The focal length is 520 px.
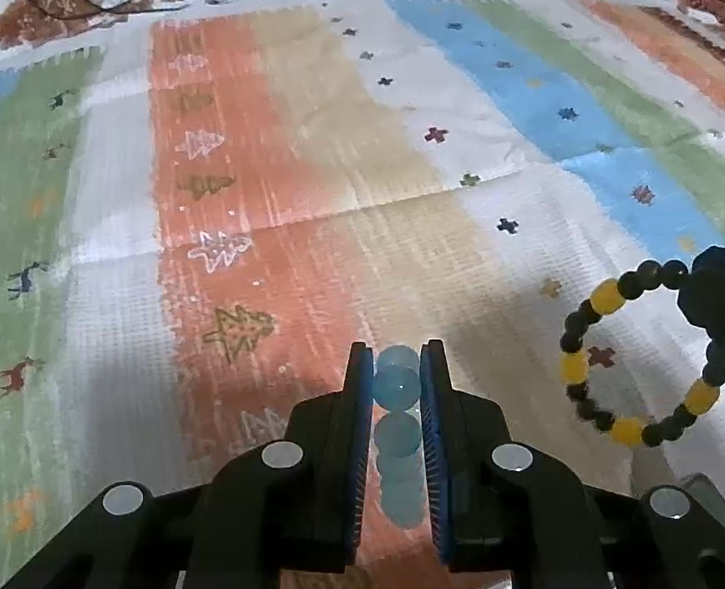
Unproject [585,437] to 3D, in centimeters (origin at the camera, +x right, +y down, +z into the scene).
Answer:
(11.7, 7.9, 25.0)

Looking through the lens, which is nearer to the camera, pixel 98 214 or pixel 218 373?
pixel 218 373

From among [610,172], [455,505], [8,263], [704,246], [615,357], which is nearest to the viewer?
[455,505]

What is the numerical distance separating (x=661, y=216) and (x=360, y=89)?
0.991 feet

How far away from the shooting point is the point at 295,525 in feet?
0.240

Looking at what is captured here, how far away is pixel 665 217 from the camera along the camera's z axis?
0.366 metres

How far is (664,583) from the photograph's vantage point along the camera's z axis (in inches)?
2.02

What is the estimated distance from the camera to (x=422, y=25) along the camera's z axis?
578mm

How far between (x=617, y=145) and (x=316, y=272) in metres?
0.311

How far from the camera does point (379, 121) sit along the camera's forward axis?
0.433 meters

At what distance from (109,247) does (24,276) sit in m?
0.069

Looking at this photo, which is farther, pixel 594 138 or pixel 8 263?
pixel 594 138

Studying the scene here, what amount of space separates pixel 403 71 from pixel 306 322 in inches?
12.80

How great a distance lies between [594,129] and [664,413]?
0.300 metres

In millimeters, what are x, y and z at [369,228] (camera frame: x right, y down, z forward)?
(5, -45, 349)

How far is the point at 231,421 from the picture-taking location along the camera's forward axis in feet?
0.833

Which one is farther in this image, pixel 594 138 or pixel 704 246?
pixel 594 138

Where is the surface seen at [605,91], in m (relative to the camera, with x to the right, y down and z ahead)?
(0.272, -0.223, 0.496)

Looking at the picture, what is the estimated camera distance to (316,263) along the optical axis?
12.87 inches

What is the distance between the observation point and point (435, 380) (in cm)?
10.4

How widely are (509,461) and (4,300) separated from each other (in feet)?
1.127

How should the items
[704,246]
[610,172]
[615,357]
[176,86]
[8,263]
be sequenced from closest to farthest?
[615,357]
[8,263]
[704,246]
[610,172]
[176,86]

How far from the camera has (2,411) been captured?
0.789 ft
